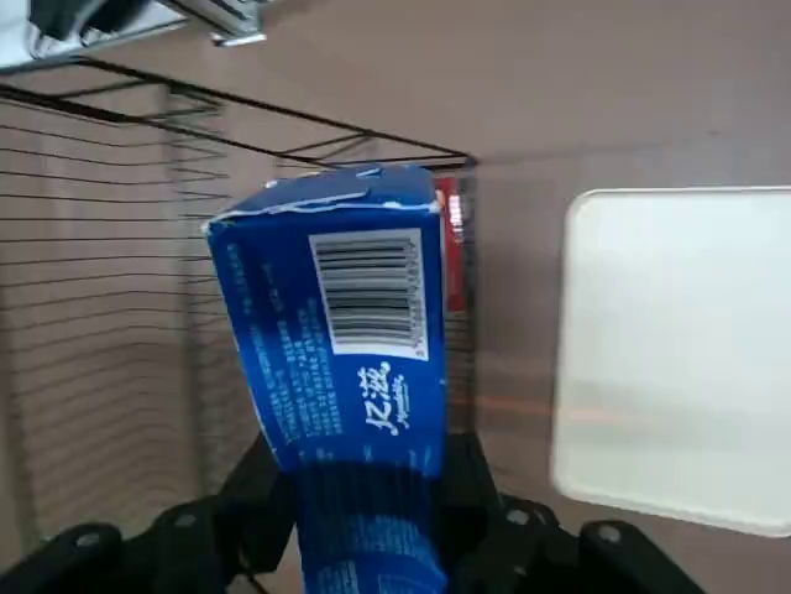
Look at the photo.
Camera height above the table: 23.5 inches.
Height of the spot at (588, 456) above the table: 0.0 inches.
